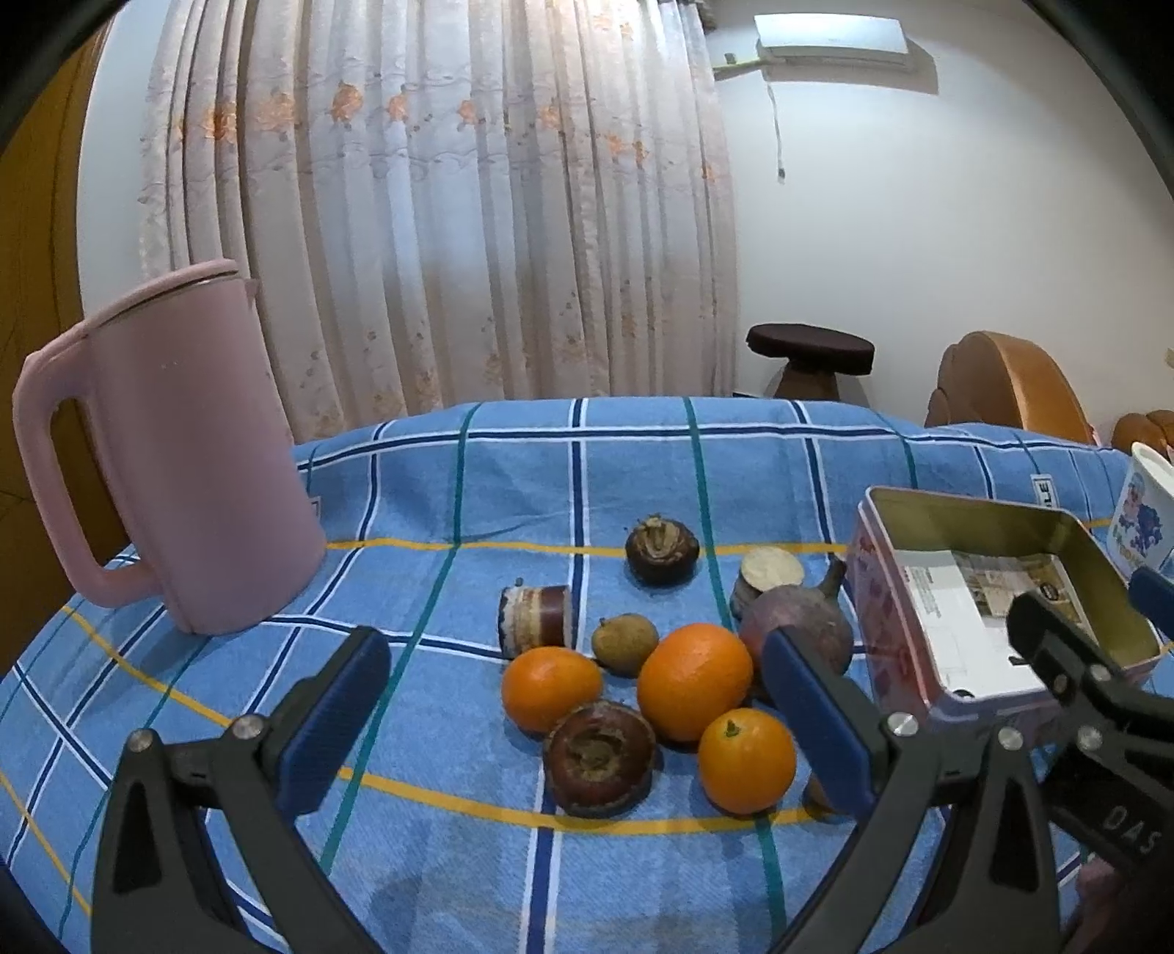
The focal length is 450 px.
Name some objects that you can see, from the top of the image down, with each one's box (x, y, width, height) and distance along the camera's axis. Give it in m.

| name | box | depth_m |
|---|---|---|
| dark brown stool | [747, 324, 128, 77] | 1.619 |
| brown sugarcane piece | [729, 547, 75, 74] | 0.202 |
| brown sugarcane piece | [497, 578, 76, 81] | 0.186 |
| orange fruit | [637, 623, 117, 120] | 0.144 |
| orange fruit | [501, 646, 102, 88] | 0.156 |
| orange fruit | [698, 708, 98, 107] | 0.116 |

